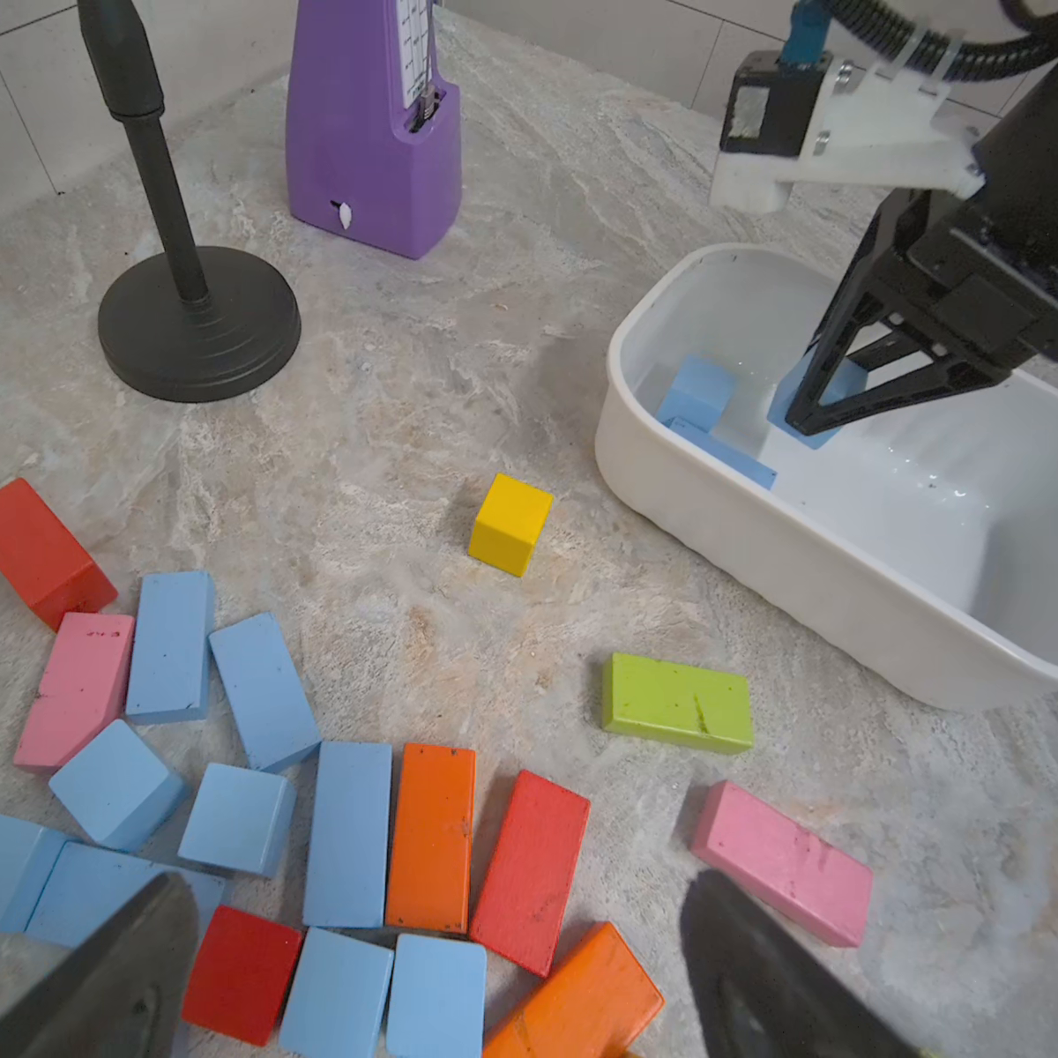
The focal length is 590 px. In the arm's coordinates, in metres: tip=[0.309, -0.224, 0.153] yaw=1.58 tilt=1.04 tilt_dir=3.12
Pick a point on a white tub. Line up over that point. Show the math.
White tub: at (902, 586)
Where the gripper would land: (421, 925)
Offset right in the picture ≈ 0.177 m
Offset up in the picture ≈ 0.101 m
Picture right, in the arm's axes = (cos(yaw), sin(yaw)) = (cos(1.58), sin(1.58)) = (-0.009, 1.000)
Picture up, in the arm's axes = (-sin(yaw), cos(yaw)) = (-1.000, -0.009)
Move = offset right × picture right + offset up × picture up = 0.177 × (-0.009, 1.000) + 0.101 × (-1.000, -0.009) = (-0.103, 0.176) m
New position = tip + move = (0.309, -0.224) + (-0.103, 0.176) = (0.206, -0.048) m
Length of the move = √((-0.103)² + 0.176²) = 0.204 m
Lined up before the move (within 0.02 m)? 0.204 ≥ 0.02, so no
